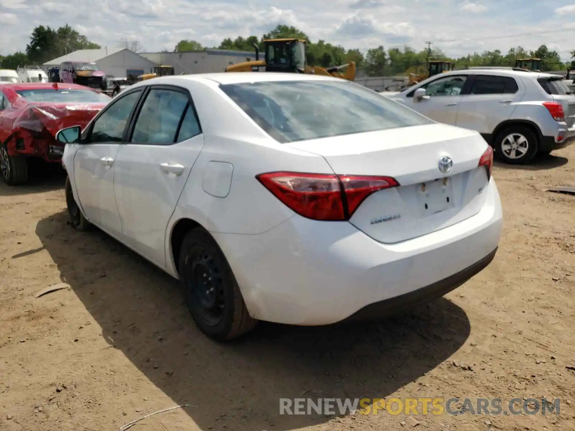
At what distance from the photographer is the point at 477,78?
9.79m

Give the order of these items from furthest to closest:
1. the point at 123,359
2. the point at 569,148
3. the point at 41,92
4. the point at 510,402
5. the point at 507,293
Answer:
the point at 569,148 → the point at 41,92 → the point at 507,293 → the point at 123,359 → the point at 510,402

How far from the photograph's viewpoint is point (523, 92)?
30.1 feet

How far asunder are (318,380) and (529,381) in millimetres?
1152

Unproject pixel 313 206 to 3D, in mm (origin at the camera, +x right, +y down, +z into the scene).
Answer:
(123, -44, 2398)

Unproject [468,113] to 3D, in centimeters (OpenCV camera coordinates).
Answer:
(351, -198, 976)

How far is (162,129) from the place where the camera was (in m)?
3.53

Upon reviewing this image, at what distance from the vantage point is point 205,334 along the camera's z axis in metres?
3.23

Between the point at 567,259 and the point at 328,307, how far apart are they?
9.82ft

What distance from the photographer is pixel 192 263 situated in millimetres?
3182

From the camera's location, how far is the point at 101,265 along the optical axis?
4.52 meters

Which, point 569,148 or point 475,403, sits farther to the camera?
point 569,148

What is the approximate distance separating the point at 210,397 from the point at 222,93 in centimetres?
180

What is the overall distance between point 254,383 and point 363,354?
2.26 feet

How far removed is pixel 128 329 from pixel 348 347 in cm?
150

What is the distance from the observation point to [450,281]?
2760mm

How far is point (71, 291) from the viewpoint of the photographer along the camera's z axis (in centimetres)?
403

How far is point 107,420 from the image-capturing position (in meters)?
2.56

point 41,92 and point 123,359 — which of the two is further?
point 41,92

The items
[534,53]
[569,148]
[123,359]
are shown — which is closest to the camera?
[123,359]

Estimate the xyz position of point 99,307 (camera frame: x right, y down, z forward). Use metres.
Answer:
(-1.41, 0.69, 3.75)

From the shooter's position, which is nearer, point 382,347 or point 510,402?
point 510,402

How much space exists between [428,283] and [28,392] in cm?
228
